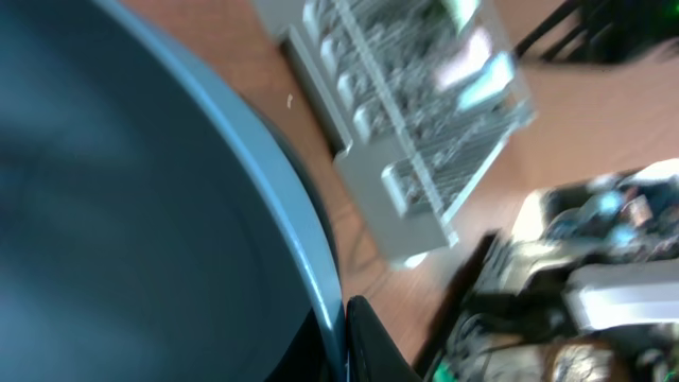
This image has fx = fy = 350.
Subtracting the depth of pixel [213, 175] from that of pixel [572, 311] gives 12.5 in.
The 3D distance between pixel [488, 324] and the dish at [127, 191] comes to 20.3 in.
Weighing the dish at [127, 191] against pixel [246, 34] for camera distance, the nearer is the dish at [127, 191].
